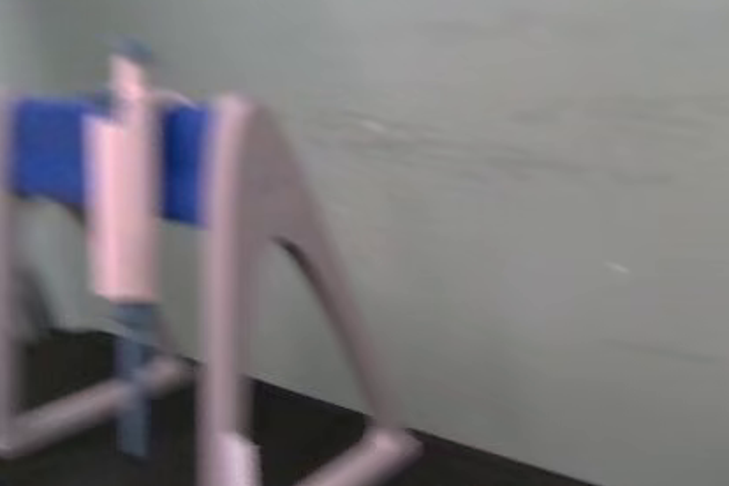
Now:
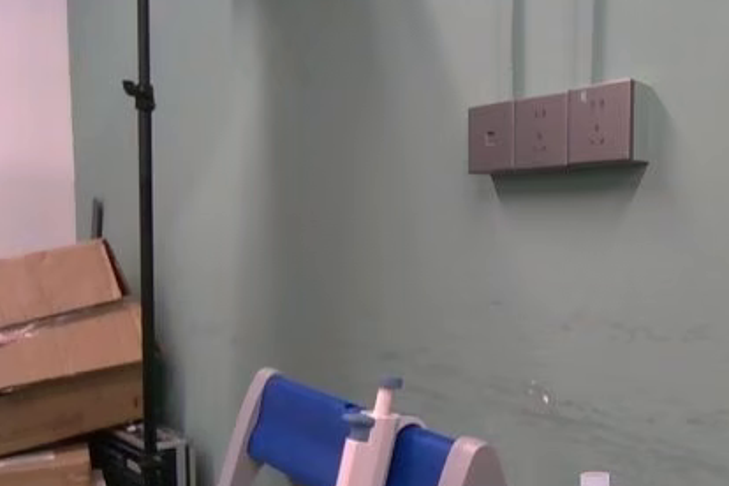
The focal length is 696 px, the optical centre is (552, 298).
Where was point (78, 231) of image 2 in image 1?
out of view
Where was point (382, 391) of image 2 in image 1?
[127, 64]
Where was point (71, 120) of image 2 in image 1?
out of view
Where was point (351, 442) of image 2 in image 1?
[105, 129]
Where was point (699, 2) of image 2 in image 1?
out of view
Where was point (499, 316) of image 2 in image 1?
[304, 41]
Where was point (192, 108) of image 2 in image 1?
out of view
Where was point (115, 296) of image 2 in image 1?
out of view
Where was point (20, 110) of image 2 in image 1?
out of view
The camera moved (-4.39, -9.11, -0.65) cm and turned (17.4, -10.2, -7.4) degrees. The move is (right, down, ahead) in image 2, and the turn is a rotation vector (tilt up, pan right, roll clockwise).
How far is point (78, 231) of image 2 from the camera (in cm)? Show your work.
Match in image 1: out of view, so can't triangulate
Estimated depth: about 227.2 cm
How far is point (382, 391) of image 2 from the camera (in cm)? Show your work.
Match in image 1: (127, 64)
Lens distortion: small
With the camera's turn undone = (127, 64) rotated by (-17.4, 10.2, 7.4) degrees = (316, 255)
Parallax in y = 255 - 391 = -136 px
Pixels from centre = 255 - 298 = -43 px
Depth = (focal length * move down - pixels from centre * move ahead) / parallax = (696 * (-9.11) - (-43) * (-0.65)) / (-136) = (-6340.56 - 27.95) / (-136) = -6368.51 / (-136) = 46.8 cm
